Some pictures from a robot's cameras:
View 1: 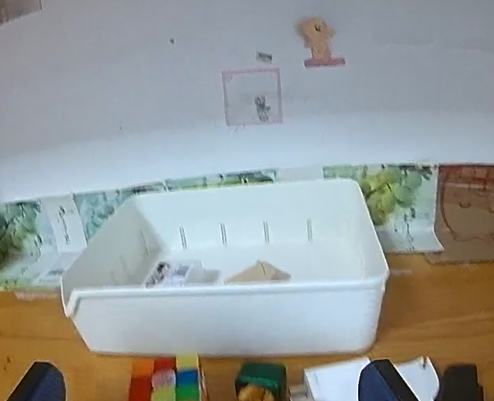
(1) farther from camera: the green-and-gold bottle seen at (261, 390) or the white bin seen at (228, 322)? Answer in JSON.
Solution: {"answer": "white bin"}
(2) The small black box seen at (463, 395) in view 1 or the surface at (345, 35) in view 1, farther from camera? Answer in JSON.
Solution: {"answer": "surface at (345, 35) in view 1"}
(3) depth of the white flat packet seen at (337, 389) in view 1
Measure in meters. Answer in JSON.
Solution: {"answer_m": 0.30}
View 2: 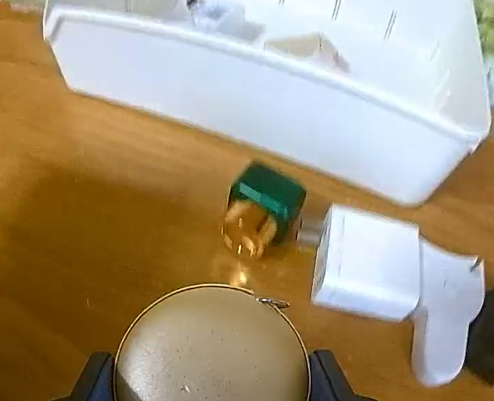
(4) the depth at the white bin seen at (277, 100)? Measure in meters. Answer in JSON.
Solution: {"answer_m": 0.26}
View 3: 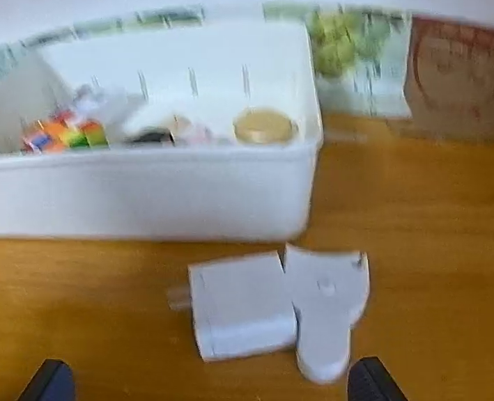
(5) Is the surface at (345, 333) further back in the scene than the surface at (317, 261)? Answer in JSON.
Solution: {"answer": false}
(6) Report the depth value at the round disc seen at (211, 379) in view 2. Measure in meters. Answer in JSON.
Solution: {"answer_m": 0.10}
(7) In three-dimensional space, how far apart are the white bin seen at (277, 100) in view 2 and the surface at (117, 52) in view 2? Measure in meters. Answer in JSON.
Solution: {"answer_m": 0.11}
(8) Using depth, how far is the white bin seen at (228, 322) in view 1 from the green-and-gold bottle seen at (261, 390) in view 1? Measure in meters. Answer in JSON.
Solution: {"answer_m": 0.08}
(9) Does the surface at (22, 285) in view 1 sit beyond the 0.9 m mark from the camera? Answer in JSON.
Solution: {"answer": false}
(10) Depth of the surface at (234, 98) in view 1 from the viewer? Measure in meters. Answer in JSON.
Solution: {"answer_m": 0.54}
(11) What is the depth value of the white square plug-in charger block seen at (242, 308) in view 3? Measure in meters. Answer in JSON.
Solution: {"answer_m": 0.23}
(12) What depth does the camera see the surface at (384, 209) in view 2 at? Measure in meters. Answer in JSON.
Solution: {"answer_m": 0.29}
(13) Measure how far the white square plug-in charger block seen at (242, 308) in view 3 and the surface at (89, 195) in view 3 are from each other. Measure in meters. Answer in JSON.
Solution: {"answer_m": 0.13}
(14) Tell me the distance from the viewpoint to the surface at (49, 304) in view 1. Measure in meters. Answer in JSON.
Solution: {"answer_m": 0.52}
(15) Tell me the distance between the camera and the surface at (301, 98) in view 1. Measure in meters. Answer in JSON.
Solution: {"answer_m": 0.53}
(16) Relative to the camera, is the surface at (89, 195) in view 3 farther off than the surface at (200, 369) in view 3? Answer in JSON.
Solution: {"answer": true}
